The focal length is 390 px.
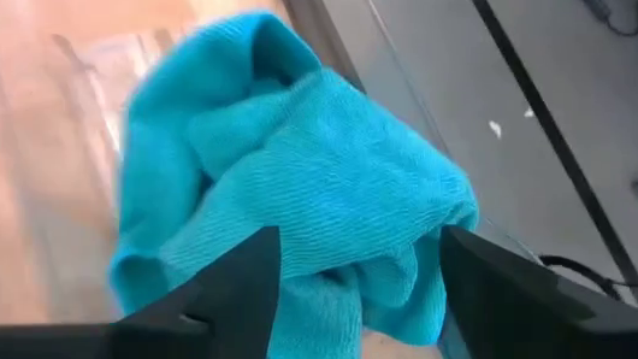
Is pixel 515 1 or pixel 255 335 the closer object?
pixel 255 335

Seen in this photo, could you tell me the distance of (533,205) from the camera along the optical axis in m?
1.198

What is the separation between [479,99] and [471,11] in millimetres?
335

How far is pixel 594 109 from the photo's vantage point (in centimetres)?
135.3

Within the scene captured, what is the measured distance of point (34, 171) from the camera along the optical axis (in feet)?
0.685

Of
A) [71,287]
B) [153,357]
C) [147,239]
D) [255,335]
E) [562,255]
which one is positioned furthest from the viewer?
[562,255]

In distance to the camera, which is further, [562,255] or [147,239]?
[562,255]

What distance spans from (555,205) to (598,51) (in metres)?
0.680

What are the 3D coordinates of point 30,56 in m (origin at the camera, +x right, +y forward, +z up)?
(-0.165, 0.223, 0.071)

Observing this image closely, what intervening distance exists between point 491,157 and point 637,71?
2.626ft

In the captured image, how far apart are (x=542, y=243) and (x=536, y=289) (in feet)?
4.221

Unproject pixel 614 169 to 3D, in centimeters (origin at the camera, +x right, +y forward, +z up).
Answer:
(100.4, 130.5, 3.5)

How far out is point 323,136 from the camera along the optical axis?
0.155m

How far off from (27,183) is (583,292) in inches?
9.62

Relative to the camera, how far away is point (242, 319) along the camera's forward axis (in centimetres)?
7.1

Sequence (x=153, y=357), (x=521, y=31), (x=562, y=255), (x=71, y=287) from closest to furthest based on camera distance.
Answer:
(x=153, y=357), (x=71, y=287), (x=562, y=255), (x=521, y=31)

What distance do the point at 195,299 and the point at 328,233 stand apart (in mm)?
88

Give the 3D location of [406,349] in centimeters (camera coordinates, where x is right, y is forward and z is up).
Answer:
(5.2, 23.1, -10.1)

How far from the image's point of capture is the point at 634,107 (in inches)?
55.31

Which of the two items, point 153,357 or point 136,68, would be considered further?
point 136,68

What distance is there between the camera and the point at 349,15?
0.262 meters

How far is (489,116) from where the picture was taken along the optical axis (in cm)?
124.4

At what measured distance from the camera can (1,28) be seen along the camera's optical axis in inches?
8.79
